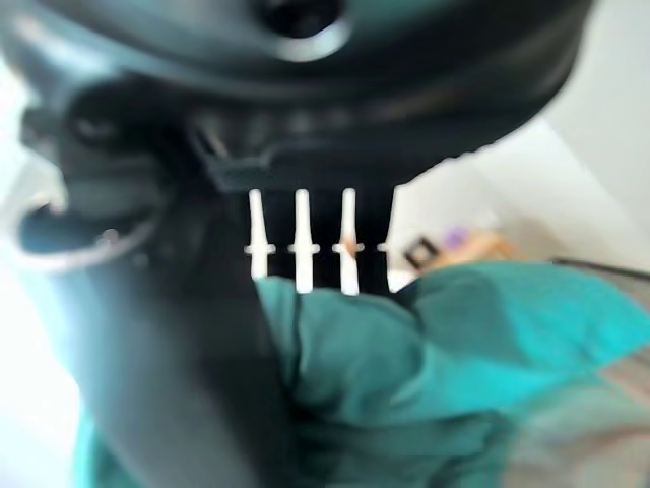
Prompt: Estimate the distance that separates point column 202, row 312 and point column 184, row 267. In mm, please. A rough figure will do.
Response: 11 mm.

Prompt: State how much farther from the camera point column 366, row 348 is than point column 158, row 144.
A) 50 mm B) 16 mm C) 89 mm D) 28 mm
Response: D) 28 mm

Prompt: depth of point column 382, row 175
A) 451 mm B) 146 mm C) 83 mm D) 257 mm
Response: C) 83 mm

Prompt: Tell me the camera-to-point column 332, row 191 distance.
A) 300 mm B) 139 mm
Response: B) 139 mm

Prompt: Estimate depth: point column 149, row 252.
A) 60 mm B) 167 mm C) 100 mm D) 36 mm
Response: A) 60 mm

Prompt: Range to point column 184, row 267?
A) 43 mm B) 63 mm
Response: B) 63 mm

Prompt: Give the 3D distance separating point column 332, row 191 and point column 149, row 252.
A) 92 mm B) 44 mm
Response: A) 92 mm

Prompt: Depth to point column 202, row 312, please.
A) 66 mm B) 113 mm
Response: A) 66 mm

